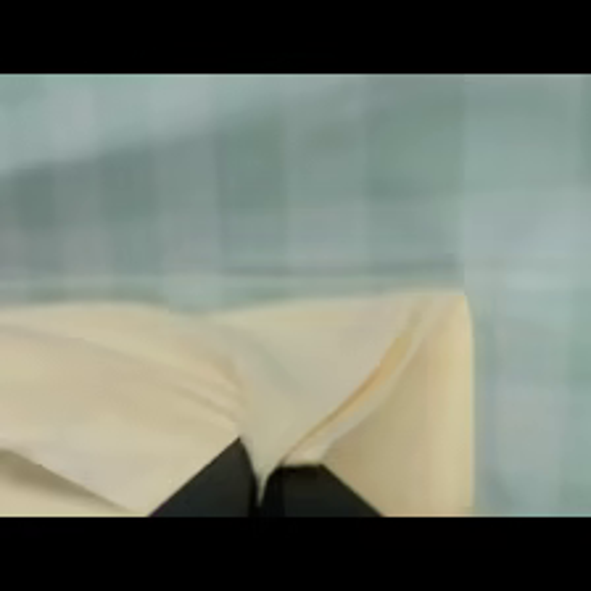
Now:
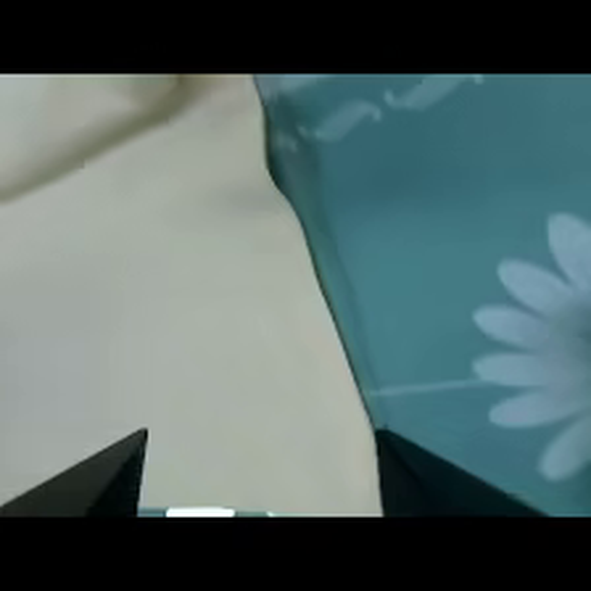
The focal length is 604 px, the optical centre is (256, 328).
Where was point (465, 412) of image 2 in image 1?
out of view
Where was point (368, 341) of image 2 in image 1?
out of view
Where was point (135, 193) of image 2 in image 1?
out of view
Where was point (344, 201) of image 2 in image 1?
out of view
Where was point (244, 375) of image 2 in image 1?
out of view
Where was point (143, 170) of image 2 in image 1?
out of view
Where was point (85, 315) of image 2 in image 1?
out of view
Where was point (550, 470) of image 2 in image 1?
out of view
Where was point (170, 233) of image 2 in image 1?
out of view
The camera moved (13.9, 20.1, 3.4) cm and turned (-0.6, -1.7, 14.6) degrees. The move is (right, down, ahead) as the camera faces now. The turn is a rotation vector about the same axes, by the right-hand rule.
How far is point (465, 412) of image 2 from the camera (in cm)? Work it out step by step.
In image 1: out of view, so can't triangulate
Depth by eye: about 24.3 cm
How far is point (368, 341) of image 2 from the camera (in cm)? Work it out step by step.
In image 1: out of view, so can't triangulate
Depth by eye: about 25.9 cm
